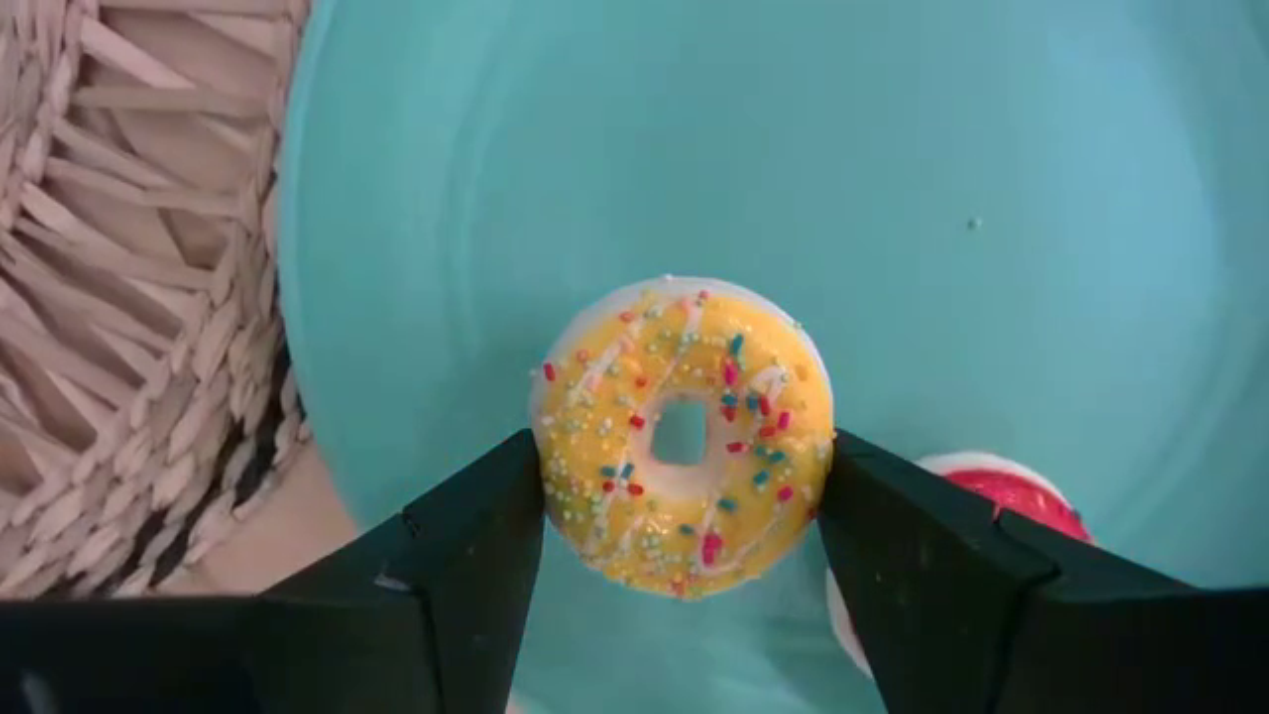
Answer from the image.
**Can you estimate how wide the tiny yellow donut actually is?**
Around 4.3 cm, I'd say.

